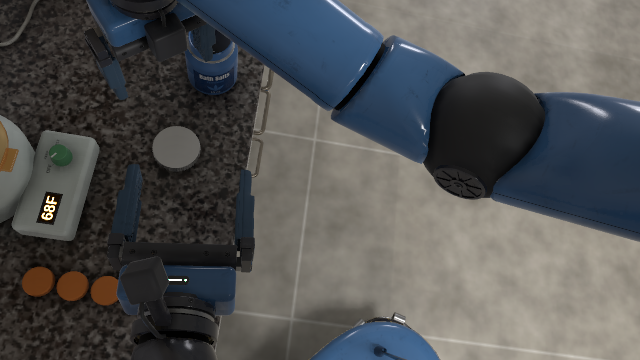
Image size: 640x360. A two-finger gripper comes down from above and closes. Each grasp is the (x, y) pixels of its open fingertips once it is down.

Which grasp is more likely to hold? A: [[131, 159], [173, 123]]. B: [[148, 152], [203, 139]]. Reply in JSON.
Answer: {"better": "B", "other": "slips"}

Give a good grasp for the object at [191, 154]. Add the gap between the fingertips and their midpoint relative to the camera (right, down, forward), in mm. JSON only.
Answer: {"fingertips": [[147, 156], [206, 144]], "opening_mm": 90, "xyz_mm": [-221, -46, 819]}

